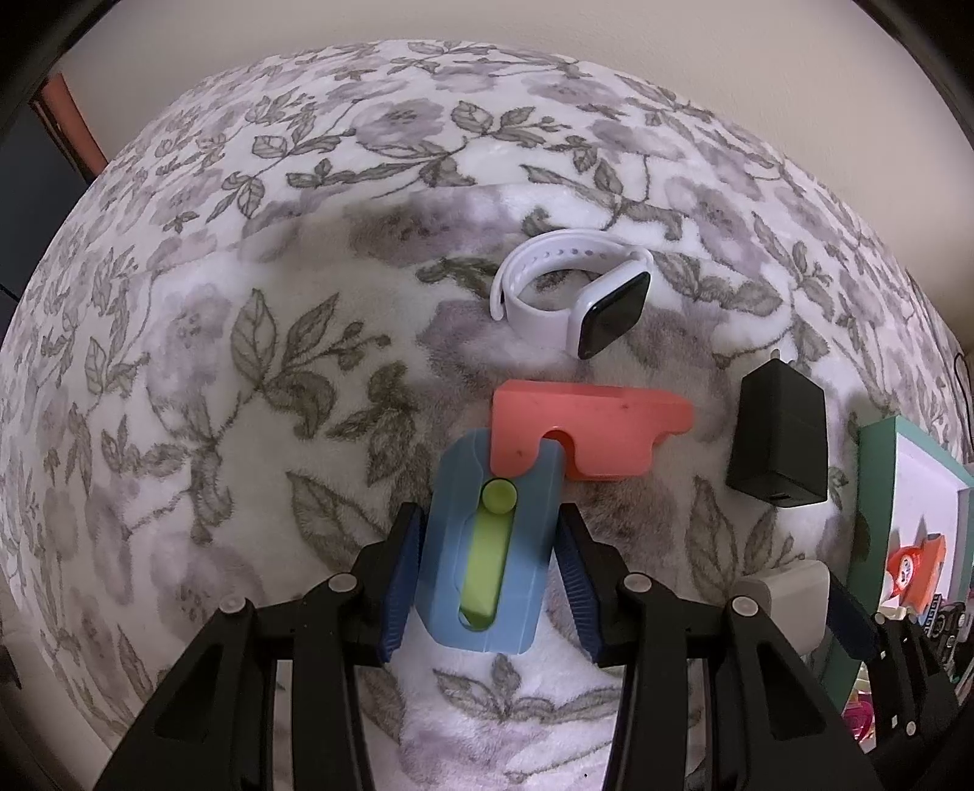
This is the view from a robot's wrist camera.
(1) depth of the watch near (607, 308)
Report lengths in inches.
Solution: 4.5 in
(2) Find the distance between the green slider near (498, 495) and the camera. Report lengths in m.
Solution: 0.107 m
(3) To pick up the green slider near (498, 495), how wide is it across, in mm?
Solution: 11 mm
